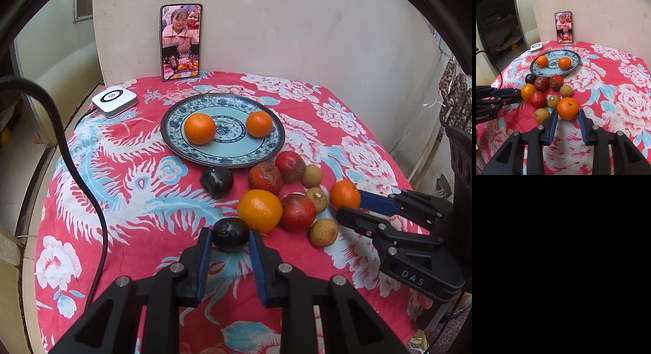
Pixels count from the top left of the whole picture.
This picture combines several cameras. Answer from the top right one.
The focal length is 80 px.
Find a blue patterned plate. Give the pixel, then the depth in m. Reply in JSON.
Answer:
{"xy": [576, 63], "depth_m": 0.217}

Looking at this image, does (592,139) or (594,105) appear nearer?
(592,139)

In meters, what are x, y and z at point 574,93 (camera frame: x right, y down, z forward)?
(0.021, 0.011, 0.164)

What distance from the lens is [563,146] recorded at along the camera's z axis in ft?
0.332

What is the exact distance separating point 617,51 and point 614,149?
0.358 meters

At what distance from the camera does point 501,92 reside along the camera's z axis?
0.144 meters

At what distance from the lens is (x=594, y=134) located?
0.222ft

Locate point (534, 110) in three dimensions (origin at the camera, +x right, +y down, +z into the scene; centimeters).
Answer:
(-5.5, 4.3, 14.9)

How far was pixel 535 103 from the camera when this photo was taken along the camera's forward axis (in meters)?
0.138

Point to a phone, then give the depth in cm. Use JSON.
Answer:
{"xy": [564, 27], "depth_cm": 30.1}

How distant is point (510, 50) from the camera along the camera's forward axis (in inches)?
90.38

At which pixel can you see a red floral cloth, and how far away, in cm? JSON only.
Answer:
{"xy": [629, 94], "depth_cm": 14.2}

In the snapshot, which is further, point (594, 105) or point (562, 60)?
point (562, 60)

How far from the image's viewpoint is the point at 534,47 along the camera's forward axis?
340mm

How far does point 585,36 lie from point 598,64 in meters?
0.186

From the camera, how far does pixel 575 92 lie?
0.164 meters

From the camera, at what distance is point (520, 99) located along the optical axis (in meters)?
0.159

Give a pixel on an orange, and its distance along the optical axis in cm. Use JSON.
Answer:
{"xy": [568, 108], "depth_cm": 11.2}

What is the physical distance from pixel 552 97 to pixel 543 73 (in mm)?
95

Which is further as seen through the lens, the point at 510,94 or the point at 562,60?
the point at 562,60

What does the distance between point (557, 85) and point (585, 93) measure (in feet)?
0.184
